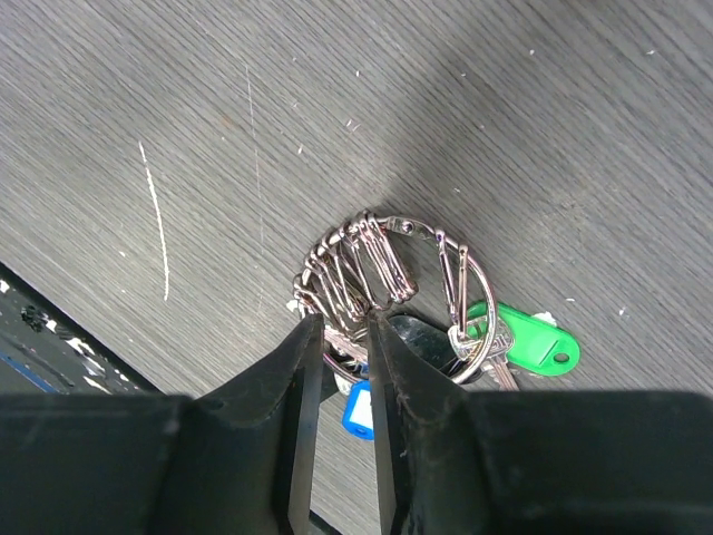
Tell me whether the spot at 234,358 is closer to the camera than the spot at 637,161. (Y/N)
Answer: N
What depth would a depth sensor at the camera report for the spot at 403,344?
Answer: 11.3 centimetres
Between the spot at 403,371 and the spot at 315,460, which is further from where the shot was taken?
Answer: the spot at 315,460
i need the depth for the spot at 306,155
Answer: 16.9 centimetres
